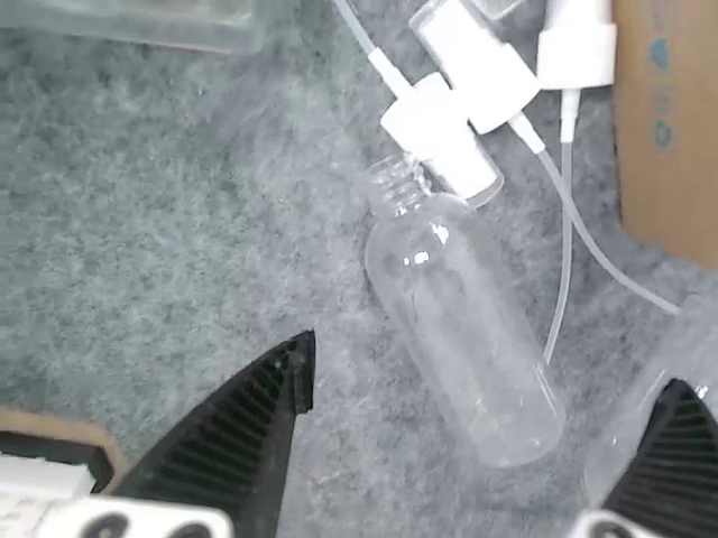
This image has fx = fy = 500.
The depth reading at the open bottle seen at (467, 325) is 20.2 centimeters.
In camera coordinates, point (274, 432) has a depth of 9.9 centimeters.
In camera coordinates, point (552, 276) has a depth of 20.1 centimeters.
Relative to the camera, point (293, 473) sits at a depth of 21.3 centimeters.
